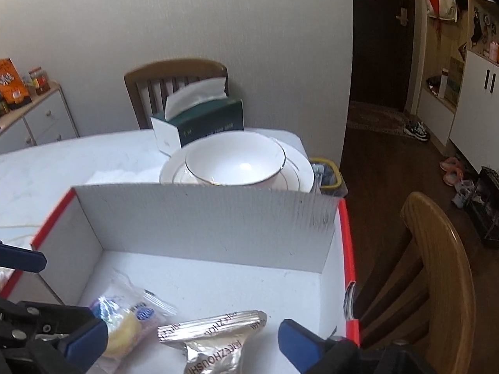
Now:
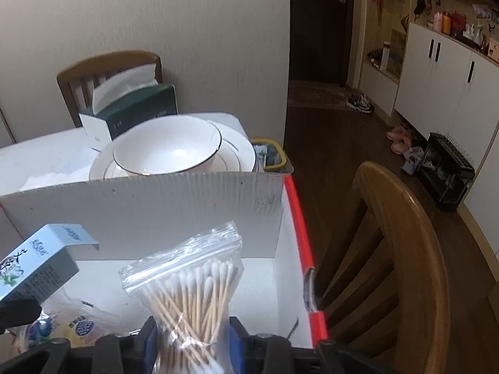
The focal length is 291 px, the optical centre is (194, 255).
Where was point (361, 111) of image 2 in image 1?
[417, 138]
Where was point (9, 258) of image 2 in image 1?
moved
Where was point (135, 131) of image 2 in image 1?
[205, 141]
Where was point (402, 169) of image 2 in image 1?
[452, 201]
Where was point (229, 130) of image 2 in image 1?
[292, 150]
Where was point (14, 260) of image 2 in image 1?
moved
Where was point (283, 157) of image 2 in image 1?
[338, 178]
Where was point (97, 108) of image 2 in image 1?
[169, 114]
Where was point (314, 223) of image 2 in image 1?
[362, 246]
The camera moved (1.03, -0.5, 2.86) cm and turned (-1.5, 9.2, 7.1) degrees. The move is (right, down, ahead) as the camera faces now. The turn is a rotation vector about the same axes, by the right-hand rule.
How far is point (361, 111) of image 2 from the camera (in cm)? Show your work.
Same point in image 1: (417, 138)
Lens distortion: too large to triangulate
Depth ≈ 196.4 cm
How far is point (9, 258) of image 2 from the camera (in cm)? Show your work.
Same point in image 1: it moved, so can't triangulate
Depth ≈ 16.2 cm
